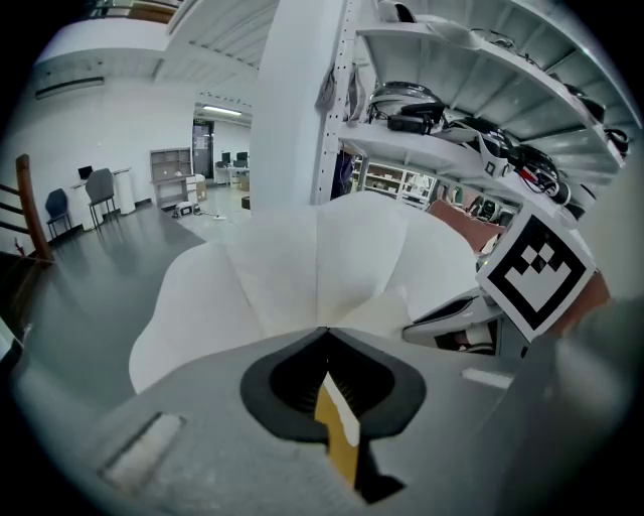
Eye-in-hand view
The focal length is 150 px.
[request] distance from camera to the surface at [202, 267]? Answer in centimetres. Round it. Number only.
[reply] 27
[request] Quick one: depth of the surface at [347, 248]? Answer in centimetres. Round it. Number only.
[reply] 35
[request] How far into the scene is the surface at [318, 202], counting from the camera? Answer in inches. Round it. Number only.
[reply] 21
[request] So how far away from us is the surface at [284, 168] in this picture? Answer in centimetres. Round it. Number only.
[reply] 42
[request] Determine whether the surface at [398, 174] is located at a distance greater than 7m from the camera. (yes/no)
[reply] No
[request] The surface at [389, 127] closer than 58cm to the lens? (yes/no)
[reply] Yes
